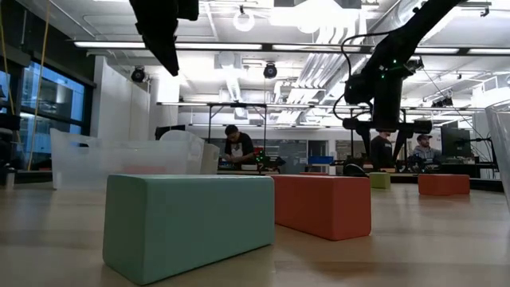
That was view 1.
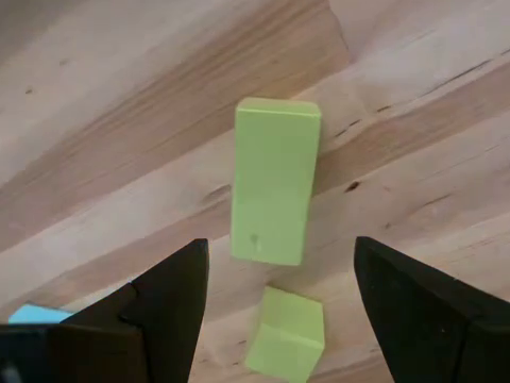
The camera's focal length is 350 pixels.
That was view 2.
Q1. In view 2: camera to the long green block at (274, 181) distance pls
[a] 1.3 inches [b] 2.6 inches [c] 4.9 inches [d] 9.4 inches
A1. [c] 4.9 inches

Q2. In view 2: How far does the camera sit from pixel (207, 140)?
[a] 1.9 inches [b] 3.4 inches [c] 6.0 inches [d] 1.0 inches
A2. [c] 6.0 inches

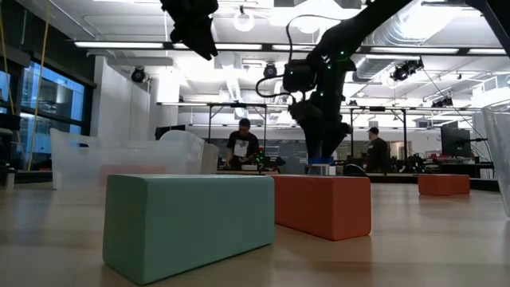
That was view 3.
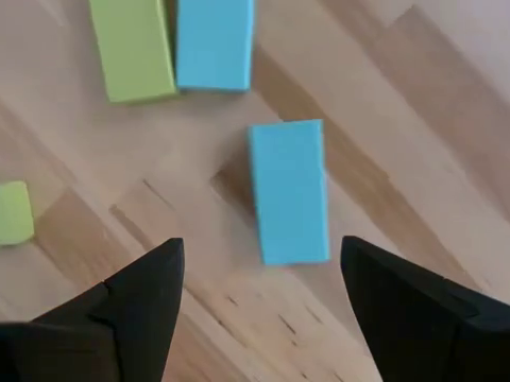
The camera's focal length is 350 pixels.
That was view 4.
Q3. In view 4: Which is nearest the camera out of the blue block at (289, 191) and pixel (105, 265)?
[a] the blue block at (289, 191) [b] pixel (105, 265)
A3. [a] the blue block at (289, 191)

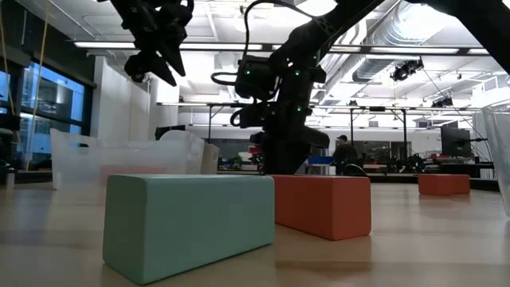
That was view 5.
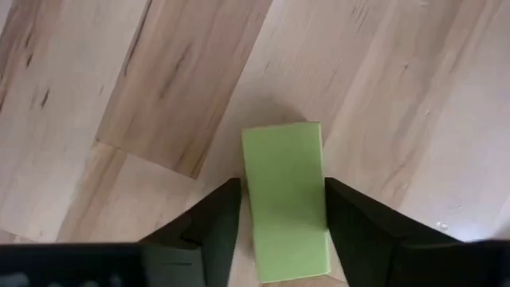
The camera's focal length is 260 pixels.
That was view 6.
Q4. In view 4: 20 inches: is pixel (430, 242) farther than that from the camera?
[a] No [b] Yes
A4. [a] No

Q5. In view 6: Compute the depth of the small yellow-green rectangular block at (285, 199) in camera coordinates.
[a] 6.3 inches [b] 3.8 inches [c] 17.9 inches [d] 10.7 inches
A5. [b] 3.8 inches

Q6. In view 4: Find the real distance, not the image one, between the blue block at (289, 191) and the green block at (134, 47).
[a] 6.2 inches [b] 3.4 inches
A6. [b] 3.4 inches

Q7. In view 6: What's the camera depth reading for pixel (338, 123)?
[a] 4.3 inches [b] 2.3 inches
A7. [a] 4.3 inches

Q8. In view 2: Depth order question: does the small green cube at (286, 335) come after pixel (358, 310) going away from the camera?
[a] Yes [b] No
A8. [b] No

